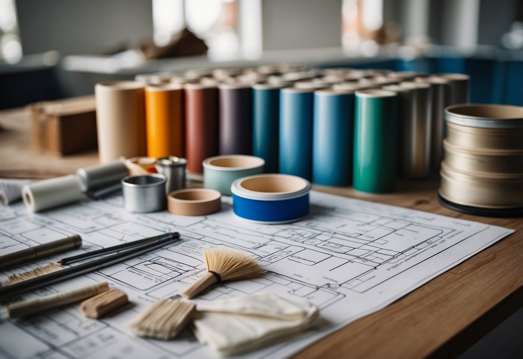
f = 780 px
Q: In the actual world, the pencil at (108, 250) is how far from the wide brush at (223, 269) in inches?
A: 6.3 inches
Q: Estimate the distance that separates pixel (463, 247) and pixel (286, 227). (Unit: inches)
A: 9.0 inches
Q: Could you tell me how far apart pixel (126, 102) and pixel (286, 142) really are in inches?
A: 10.6 inches
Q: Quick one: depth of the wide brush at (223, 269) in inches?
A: 34.4 inches
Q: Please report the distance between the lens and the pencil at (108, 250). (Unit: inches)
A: 37.1 inches
